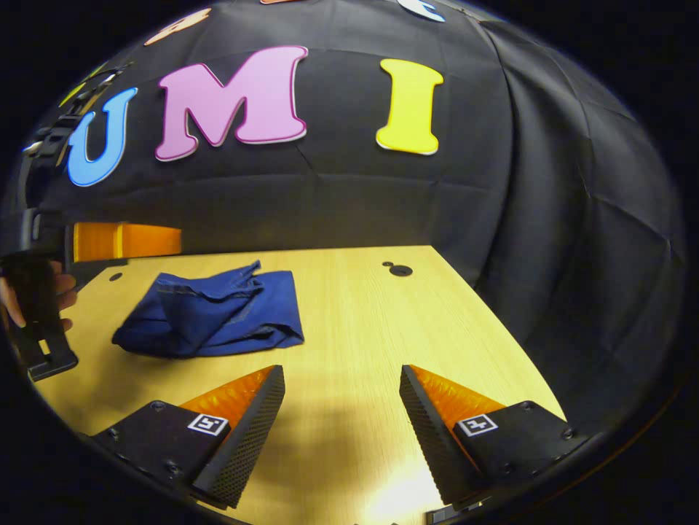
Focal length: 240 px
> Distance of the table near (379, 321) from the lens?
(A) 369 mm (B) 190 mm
A
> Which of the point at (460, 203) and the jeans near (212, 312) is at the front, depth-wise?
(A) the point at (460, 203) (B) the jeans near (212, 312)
B
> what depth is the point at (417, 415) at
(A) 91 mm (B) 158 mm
A
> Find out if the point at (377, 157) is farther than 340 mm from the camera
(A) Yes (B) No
A
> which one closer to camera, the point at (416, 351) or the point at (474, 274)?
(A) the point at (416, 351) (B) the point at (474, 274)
A
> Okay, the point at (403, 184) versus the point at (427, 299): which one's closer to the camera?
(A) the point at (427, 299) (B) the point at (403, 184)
A
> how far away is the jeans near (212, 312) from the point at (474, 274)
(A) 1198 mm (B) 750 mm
B
